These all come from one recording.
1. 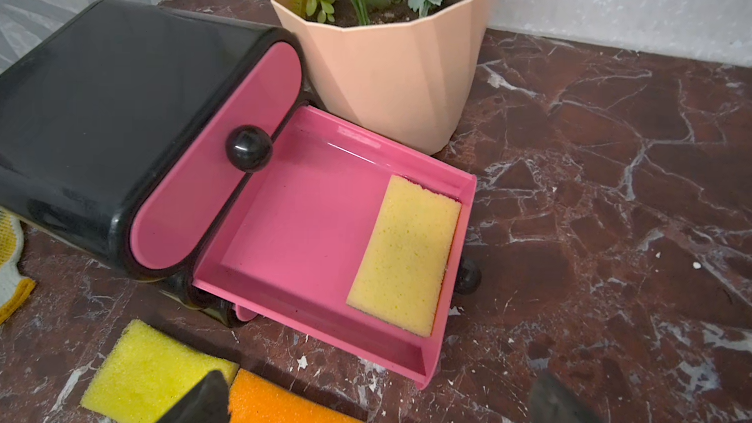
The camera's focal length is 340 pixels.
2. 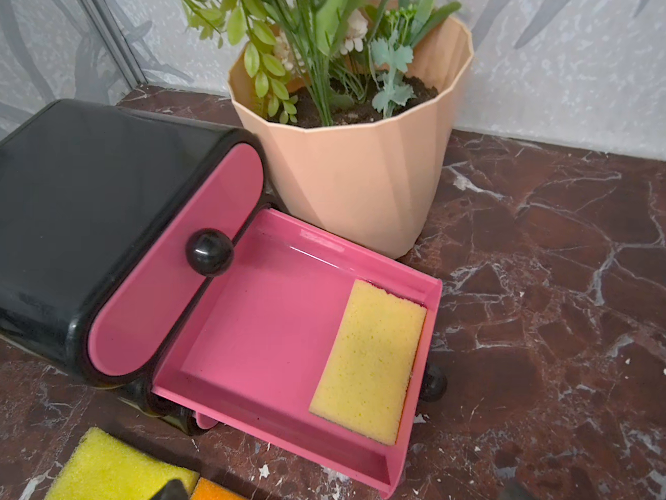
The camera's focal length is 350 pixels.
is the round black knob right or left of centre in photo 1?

left

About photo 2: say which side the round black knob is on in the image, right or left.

left

